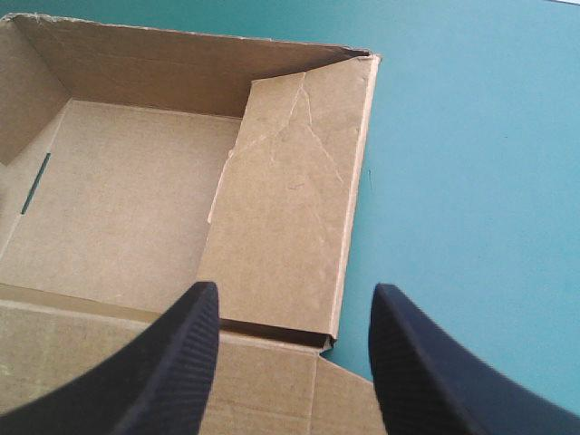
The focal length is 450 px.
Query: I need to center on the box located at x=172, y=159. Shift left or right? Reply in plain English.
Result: For alignment with the box, the direction of travel is left.
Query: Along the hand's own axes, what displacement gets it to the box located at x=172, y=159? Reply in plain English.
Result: The fingertips will meet the box located at x=172, y=159 after a gripper-frame move of 9.9cm left, 3.0cm down and 25.7cm forward.
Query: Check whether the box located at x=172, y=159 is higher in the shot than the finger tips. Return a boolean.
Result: True.
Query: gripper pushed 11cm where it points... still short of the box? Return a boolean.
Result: true
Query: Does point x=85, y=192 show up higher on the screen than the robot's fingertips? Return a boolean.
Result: True.
